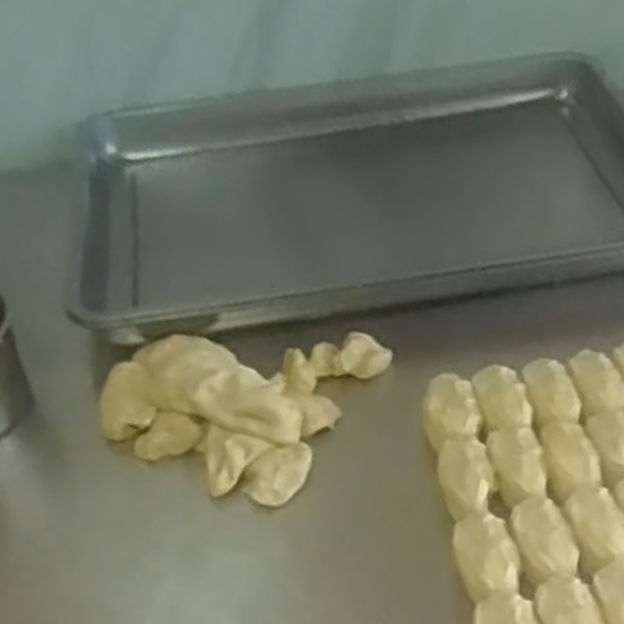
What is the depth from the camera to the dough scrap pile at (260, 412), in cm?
85.4
